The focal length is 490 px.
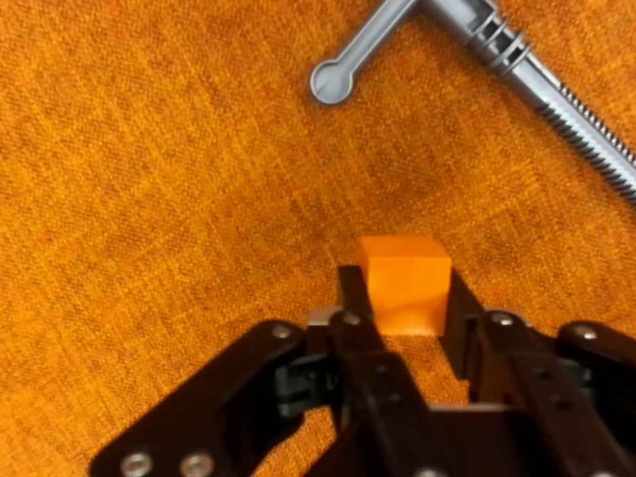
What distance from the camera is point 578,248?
0.646 ft

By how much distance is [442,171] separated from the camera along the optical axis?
0.189 m

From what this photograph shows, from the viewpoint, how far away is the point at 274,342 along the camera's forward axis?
0.377 feet

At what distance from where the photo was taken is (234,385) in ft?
0.326

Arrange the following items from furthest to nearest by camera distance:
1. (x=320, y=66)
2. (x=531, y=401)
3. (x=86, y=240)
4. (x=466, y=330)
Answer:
(x=86, y=240) → (x=320, y=66) → (x=466, y=330) → (x=531, y=401)

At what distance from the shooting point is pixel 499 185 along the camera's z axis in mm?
191

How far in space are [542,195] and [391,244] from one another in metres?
0.073

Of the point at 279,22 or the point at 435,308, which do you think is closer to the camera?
the point at 435,308

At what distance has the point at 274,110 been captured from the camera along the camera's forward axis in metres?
0.184

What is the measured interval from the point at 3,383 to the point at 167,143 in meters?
0.128

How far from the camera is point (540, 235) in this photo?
19.5 centimetres

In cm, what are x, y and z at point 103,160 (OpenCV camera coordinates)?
(-8.3, -3.0, 18.7)

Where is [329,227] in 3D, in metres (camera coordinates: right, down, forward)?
(0.005, -0.004, 0.194)

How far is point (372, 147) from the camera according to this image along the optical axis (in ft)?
0.614

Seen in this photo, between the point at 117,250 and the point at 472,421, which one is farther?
the point at 117,250

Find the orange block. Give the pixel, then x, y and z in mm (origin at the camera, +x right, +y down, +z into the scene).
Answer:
(407, 287), at (27, 15, 149)

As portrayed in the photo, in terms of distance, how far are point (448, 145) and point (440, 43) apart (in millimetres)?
37

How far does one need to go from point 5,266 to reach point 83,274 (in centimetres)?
3.1
